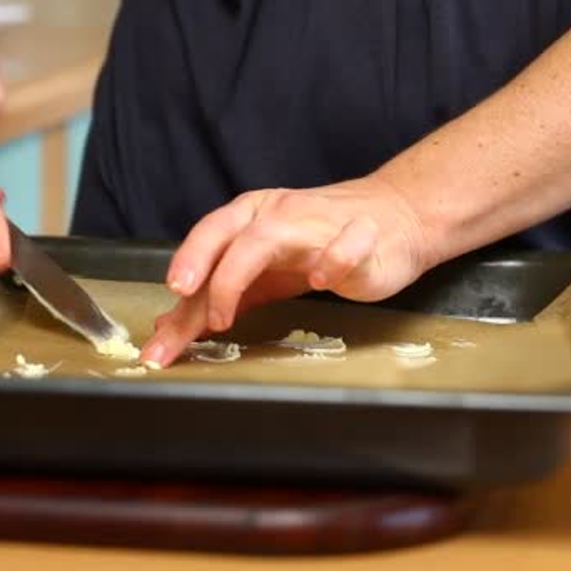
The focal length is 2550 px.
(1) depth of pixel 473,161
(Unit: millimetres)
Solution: That's 1149 millimetres.
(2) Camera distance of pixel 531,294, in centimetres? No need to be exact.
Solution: Estimated at 123 centimetres.
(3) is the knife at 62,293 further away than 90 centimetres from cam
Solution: yes
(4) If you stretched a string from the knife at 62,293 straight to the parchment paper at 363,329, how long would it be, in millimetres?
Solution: Somewhere around 145 millimetres.
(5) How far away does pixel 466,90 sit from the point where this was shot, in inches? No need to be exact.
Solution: It's 50 inches away.
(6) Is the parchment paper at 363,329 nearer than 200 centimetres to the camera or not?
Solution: yes
